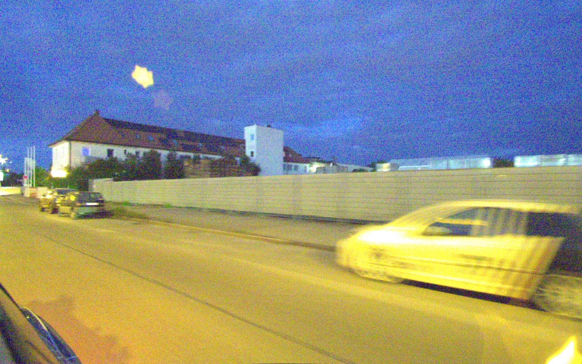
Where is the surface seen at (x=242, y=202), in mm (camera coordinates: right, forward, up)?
(-2455, 16869, -1165)

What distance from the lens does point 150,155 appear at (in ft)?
150

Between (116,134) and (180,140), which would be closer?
(116,134)

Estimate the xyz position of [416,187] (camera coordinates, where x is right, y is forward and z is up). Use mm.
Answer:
(4664, 10837, -208)

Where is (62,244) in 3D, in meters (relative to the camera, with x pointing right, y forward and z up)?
(-6.35, 8.57, -1.74)

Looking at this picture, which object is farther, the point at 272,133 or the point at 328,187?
the point at 272,133

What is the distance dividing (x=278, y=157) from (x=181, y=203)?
45595 mm

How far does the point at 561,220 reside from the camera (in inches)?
146

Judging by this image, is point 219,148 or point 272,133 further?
point 272,133

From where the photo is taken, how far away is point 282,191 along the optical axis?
1496 cm

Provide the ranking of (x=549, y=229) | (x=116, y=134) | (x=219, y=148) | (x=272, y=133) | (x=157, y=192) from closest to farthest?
(x=549, y=229) < (x=157, y=192) < (x=116, y=134) < (x=219, y=148) < (x=272, y=133)

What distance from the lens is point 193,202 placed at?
2003 cm

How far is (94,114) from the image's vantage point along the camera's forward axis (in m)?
45.1

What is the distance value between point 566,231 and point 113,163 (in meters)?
46.4

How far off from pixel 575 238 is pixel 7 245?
12087mm

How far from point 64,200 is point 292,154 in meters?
63.3

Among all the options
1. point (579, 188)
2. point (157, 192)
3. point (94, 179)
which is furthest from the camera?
point (94, 179)

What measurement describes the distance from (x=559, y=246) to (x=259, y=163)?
5863cm

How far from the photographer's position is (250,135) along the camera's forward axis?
204ft

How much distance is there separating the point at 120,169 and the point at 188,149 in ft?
43.1

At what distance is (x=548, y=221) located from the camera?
3.77 m

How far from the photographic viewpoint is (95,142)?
41.9 meters

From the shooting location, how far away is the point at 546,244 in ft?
12.2
